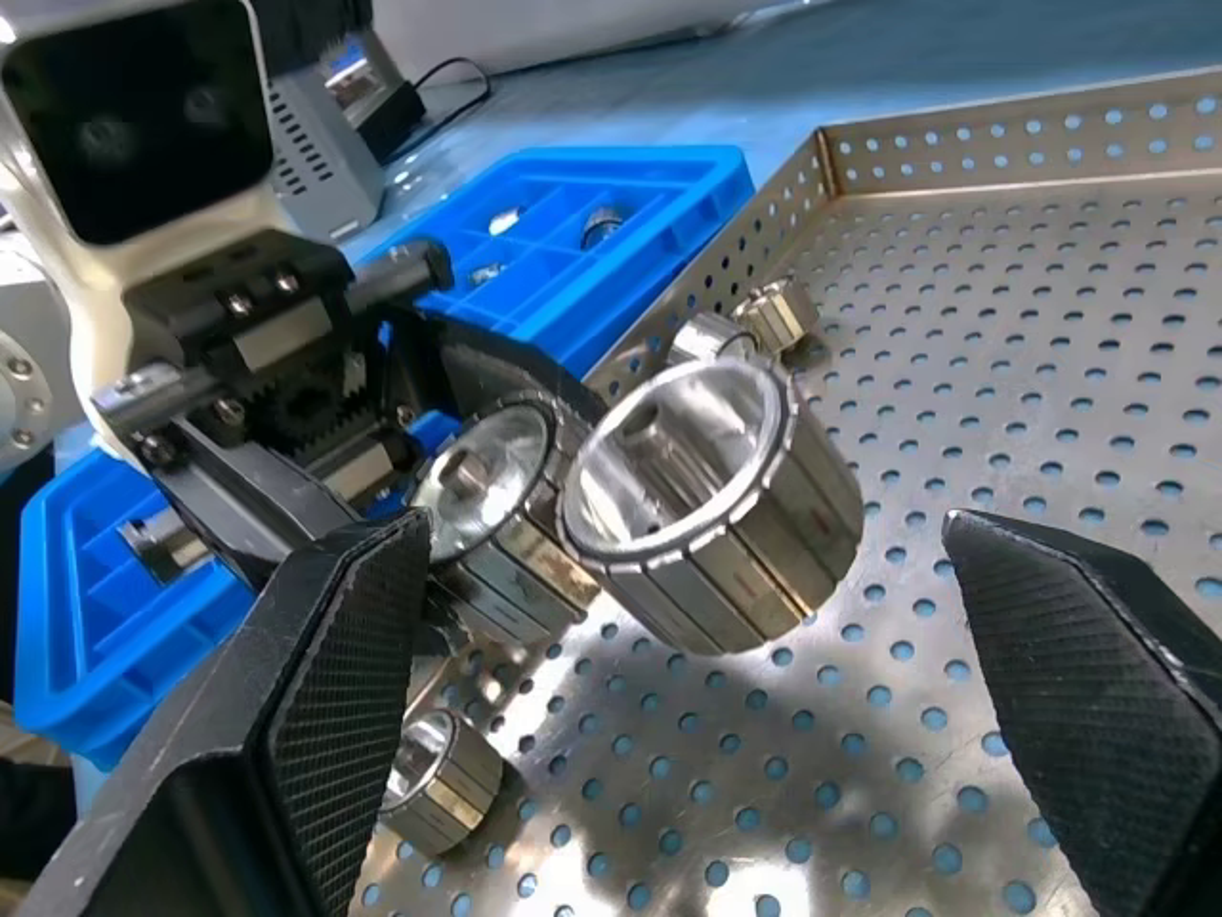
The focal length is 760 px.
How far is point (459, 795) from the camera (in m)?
0.21
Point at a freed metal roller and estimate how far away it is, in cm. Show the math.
Pixel: (443, 784)
Opposite edges: (424, 852), (462, 720)
Size in pixels = sqrt((462 - 424)**2 + (852 - 720)**2) = 137 px
Actual size ~ 3.7 cm
Distance from the camera = focal length * actual size / size in pixels = 760 * 3.7 / 137 = 20.5 cm
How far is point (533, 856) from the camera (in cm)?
20.8
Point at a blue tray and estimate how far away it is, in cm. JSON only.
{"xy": [104, 686], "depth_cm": 24.1}
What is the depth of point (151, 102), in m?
0.13
